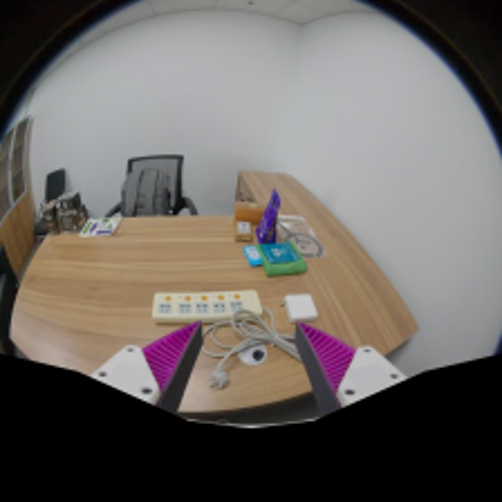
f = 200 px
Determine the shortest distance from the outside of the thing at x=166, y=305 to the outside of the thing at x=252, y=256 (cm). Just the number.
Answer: 14.0
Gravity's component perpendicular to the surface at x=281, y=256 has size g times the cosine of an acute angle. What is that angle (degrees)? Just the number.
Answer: 3
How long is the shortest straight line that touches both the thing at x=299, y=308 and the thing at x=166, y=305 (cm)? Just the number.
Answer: 7.6
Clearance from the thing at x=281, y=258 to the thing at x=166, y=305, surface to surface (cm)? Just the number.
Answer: 11.8
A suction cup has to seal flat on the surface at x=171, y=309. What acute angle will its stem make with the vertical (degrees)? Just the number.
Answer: 2
